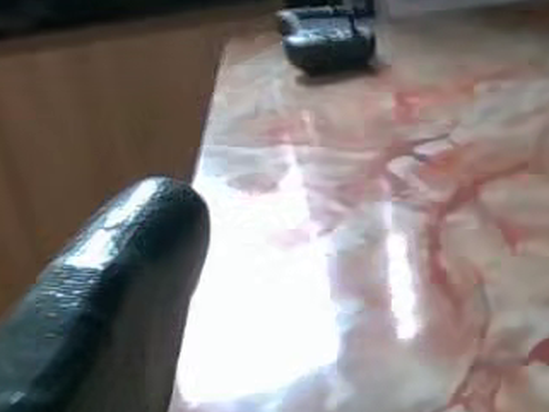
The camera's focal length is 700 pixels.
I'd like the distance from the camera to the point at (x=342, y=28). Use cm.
65.1
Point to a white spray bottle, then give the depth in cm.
No white spray bottle in this image.
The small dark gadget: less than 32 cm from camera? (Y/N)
N.
